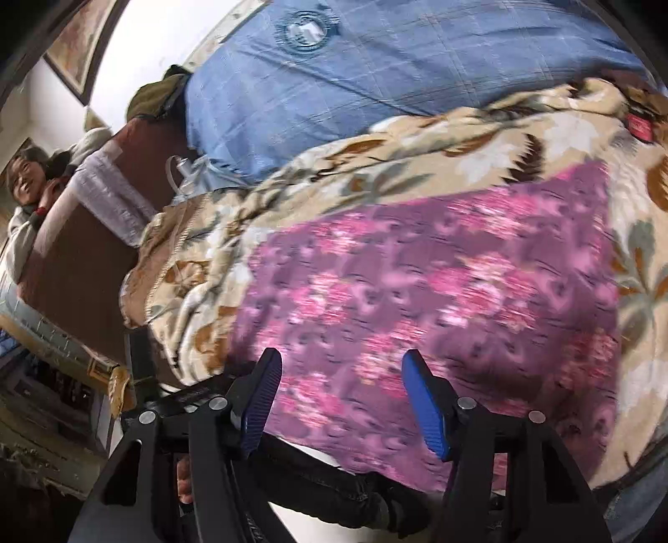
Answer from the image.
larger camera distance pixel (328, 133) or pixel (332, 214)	Pixel (328, 133).
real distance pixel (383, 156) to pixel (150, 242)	0.564 m.
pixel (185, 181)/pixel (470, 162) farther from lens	Pixel (185, 181).
